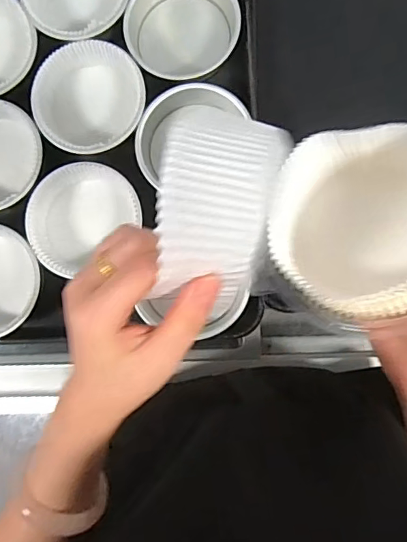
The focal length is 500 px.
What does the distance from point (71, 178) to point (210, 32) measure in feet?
0.838

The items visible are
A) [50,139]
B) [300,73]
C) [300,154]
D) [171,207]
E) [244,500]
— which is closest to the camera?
[171,207]

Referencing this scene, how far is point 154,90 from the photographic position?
58.3 centimetres

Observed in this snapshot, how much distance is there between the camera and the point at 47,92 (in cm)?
59.8

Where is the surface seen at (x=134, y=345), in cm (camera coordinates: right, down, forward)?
(-3.6, 3.8, 25.8)

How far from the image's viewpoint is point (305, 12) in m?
0.629

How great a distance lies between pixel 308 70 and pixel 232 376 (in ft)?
1.310

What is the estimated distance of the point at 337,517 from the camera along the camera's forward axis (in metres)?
0.274

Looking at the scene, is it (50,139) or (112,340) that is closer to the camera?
(112,340)

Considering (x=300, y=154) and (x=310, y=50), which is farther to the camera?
(x=310, y=50)

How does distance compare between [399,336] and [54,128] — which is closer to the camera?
[399,336]

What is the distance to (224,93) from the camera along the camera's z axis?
1.896ft

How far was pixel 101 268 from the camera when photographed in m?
0.254

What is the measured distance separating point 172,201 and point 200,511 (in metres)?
0.169

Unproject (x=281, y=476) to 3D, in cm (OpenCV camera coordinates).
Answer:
(4.5, 11.9, 30.6)

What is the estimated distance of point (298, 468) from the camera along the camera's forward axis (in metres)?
0.313

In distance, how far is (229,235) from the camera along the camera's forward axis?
246mm

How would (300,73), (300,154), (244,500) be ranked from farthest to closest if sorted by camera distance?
(300,73) > (300,154) > (244,500)

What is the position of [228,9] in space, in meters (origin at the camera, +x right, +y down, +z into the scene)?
(0.031, -0.327, 0.608)

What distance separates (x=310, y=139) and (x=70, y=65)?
34.7 centimetres

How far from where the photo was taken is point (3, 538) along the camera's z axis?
325 mm

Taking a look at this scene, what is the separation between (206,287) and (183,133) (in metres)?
0.085

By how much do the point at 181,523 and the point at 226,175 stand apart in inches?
7.27
